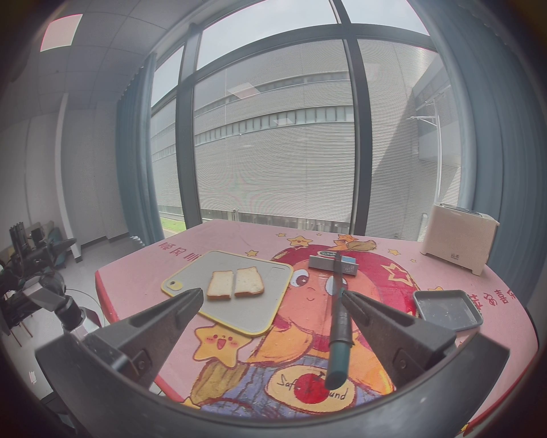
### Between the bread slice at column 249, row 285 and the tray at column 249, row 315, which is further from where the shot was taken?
I think the bread slice.

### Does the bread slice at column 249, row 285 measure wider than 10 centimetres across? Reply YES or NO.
NO

